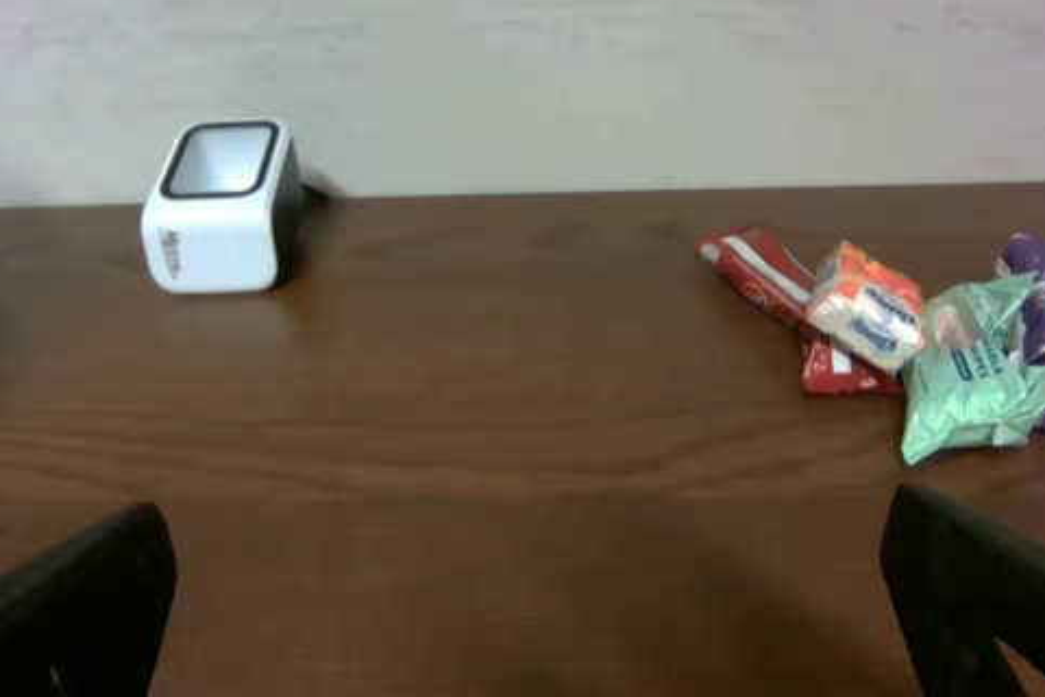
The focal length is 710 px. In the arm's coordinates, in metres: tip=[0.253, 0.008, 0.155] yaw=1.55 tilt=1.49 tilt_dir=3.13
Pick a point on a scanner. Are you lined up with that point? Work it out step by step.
Scanner: at (225, 208)
Where the gripper would land if it went straight down: below the picture
Error right in the picture ≈ -0.196 m
Error up in the picture ≈ 0.364 m
Picture right, in the arm's axes = (cos(yaw), sin(yaw)) = (cos(1.55), sin(1.55)) = (0.021, 1.000)
Picture up, in the arm's axes = (-sin(yaw), cos(yaw)) = (-1.000, 0.021)
Move = error right × picture right + error up × picture up = -0.196 × (0.021, 1.000) + 0.364 × (-1.000, 0.021) = (-0.368, -0.188) m
Goal = tip + move = (0.253, 0.008) + (-0.368, -0.188) = (-0.115, -0.180) m
Distance to move = √((-0.368)² + (-0.188)²) = 0.413 m
Lined up (within 0.02 m)? 0.413 ≥ 0.02, so no
